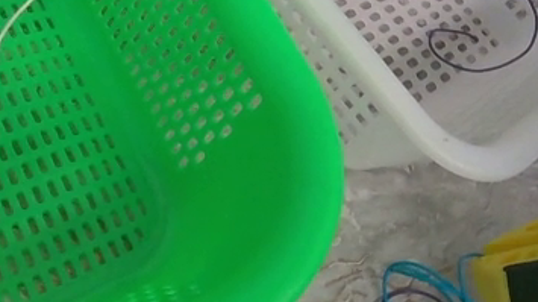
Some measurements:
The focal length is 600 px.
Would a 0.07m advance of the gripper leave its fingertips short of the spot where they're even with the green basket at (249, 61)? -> Yes
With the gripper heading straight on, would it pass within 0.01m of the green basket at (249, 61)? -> No
